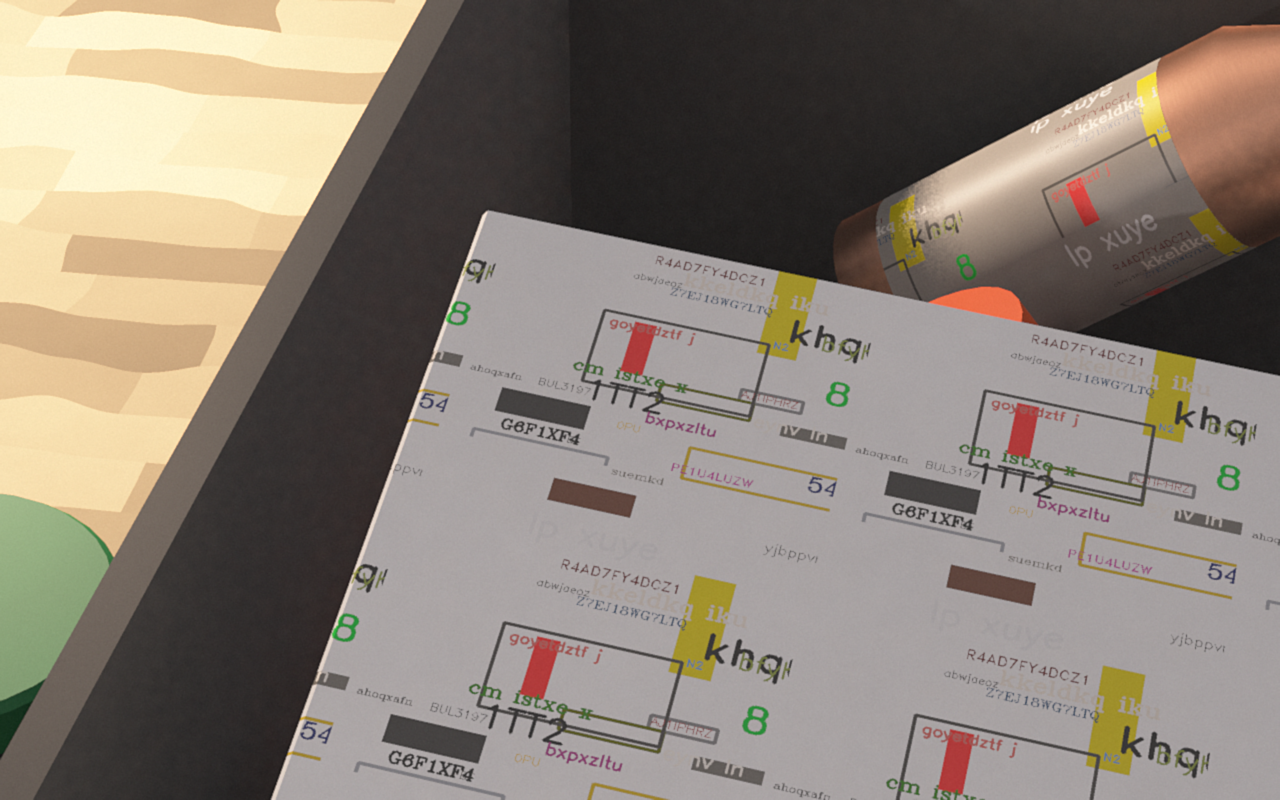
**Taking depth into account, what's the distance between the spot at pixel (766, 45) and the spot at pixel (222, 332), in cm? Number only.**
19.8

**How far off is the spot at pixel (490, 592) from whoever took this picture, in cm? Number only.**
51.2

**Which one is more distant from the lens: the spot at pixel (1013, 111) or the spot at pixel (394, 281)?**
spot at pixel (1013, 111)

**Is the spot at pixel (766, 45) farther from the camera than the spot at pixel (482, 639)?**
yes

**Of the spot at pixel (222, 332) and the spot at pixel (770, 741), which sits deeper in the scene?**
spot at pixel (222, 332)

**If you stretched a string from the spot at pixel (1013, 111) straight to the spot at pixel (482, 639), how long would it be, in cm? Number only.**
43.7

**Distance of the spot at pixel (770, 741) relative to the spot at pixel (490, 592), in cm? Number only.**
5.5

